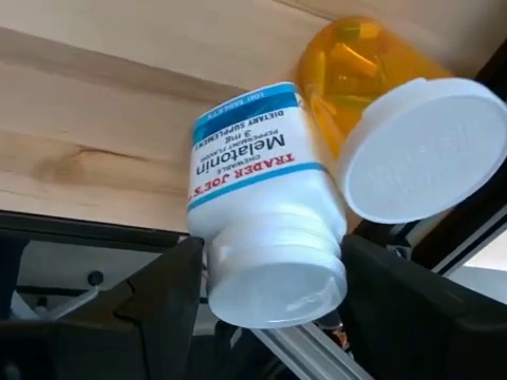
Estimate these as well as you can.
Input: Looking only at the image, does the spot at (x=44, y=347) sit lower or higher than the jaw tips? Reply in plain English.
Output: In the image, the spot at (x=44, y=347) appears lower than the jaw tips.
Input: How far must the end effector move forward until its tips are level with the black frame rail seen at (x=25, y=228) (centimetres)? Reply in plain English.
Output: For the fingertips to be even with the black frame rail seen at (x=25, y=228), the arm must advance 6.1cm.
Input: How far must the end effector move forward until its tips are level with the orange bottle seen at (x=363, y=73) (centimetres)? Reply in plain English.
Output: For the fingertips to be even with the orange bottle seen at (x=363, y=73), the arm must advance 4.2cm.
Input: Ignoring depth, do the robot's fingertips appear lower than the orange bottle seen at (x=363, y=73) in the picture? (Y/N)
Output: Y.
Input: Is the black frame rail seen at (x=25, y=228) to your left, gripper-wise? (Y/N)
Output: Y
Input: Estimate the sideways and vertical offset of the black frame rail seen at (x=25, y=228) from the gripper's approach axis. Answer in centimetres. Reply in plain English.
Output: To line the gripper up with the black frame rail seen at (x=25, y=228) in its own frame, it should move 12.4cm to the left and 2.5cm down.
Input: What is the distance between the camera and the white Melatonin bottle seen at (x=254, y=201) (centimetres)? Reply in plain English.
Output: The white Melatonin bottle seen at (x=254, y=201) lies at roughly 9.9cm from the camera.
